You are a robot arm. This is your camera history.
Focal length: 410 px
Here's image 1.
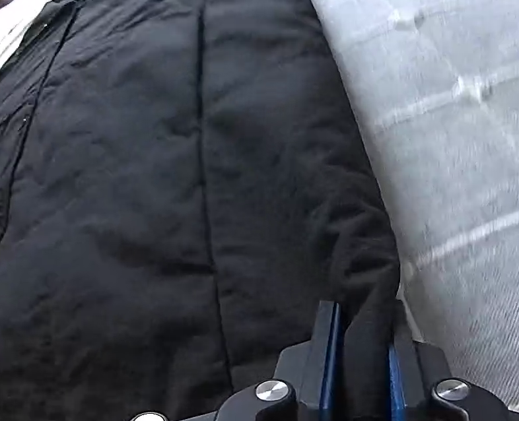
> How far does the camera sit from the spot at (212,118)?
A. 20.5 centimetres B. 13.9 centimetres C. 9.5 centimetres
A
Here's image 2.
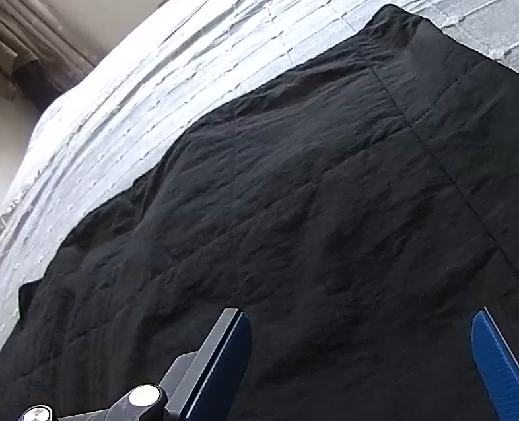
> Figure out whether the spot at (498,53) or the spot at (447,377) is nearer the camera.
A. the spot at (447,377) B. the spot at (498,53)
A
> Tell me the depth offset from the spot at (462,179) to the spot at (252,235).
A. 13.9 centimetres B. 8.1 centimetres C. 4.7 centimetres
B
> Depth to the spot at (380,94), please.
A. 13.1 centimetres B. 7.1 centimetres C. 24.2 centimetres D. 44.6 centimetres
C
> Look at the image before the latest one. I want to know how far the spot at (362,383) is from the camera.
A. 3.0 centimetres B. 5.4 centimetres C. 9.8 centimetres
C
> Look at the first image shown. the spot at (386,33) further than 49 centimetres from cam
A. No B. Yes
A
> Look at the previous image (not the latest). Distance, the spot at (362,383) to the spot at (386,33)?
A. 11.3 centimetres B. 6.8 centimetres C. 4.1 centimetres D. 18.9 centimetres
D
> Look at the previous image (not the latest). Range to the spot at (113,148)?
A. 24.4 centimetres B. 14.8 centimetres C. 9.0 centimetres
A
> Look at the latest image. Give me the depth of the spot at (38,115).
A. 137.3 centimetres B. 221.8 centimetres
B
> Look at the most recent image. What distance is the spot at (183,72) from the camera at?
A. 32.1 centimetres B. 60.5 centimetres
B
